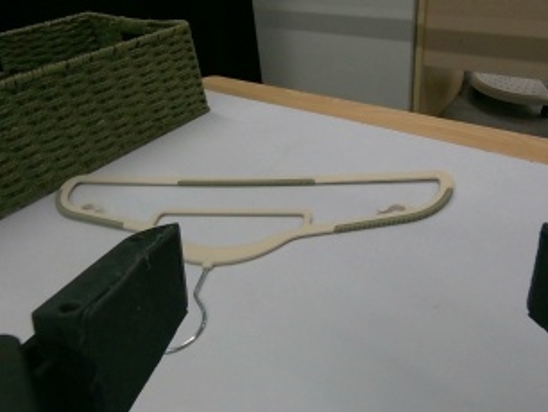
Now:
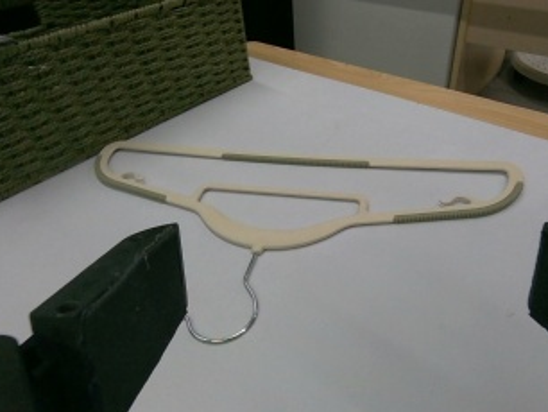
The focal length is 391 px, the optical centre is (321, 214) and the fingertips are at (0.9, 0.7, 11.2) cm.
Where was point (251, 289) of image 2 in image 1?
[200, 302]
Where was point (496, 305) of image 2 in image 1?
[437, 300]
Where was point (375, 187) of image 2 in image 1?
[319, 201]
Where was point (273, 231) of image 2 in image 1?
[222, 248]
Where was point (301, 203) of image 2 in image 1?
[250, 221]
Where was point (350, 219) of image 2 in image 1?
[294, 232]
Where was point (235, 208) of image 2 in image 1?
[188, 230]
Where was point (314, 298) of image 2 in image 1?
[259, 305]
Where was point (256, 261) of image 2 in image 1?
[206, 276]
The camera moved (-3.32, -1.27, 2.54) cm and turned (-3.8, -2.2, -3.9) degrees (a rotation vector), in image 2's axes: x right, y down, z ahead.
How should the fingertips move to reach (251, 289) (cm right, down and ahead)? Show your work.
Same point in image 1: (200, 302)
Lens distortion: small
With the camera's turn undone = (200, 302) rotated by (3.8, 2.2, 3.9) degrees = (213, 267)
Parallax in x = 213 - 251 = -38 px
Pixels from centre = 213 - 321 = -108 px
Depth = (focal length * move right - pixels from centre * move ahead) / parallax = (391 * (-3.32) - (-108) * 2.54) / (-38) = (-1298.12 - (-274.32)) / (-38) = -1023.8 / (-38) = 26.9 cm
Right of the camera = (x - centre x) * depth / focal length = (251 - 321) * 26.9 / 391 = -4.8 cm
Down from the camera = (y - centre y) * depth / focal length = (289 - 214) * 26.9 / 391 = 5.2 cm
From the fingertips = (right, down, depth) - fingertips = (-4.8, 5.2, 26.9) - (0.9, 0.7, 11.2) = (-5.7, 4.5, 15.7) cm
Between the fingers? no
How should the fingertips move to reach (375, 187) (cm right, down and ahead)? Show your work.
Same point in image 1: (319, 201)
Lens distortion: small
With the camera's turn undone = (319, 201) rotated by (3.8, 2.2, 3.9) degrees = (336, 175)
Parallax in x = 336 - 375 = -39 px
Pixels from centre = 336 - 321 = 15 px
Depth = (focal length * move right - pixels from centre * move ahead) / parallax = (391 * (-3.32) - 15 * 2.54) / (-39) = (-1298.12 - 38.1) / (-39) = -1336.22 / (-39) = 34.3 cm
Right of the camera = (x - centre x) * depth / focal length = (375 - 321) * 34.3 / 391 = 4.7 cm
Down from the camera = (y - centre y) * depth / focal length = (187 - 214) * 34.3 / 391 = -2.4 cm
From the fingertips = (right, down, depth) - fingertips = (4.7, -2.4, 34.3) - (0.9, 0.7, 11.2) = (3.8, -3.1, 23.1) cm
Between the fingers? no
